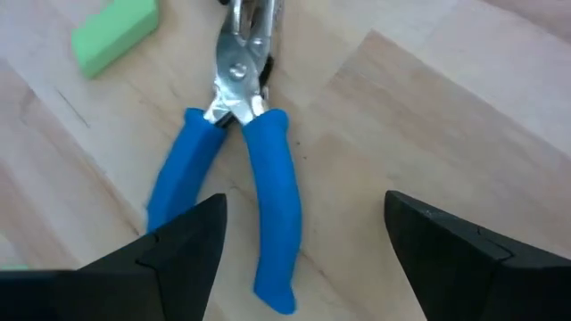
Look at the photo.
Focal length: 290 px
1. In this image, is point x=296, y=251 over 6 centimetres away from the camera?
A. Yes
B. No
A
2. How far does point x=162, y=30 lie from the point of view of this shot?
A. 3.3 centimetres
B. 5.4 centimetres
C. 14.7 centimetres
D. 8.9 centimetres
C
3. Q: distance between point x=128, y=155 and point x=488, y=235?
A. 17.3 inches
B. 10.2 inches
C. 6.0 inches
C
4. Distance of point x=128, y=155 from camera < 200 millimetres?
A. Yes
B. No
A
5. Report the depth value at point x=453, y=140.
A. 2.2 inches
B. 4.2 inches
B
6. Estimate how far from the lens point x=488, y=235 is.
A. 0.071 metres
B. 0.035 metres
A
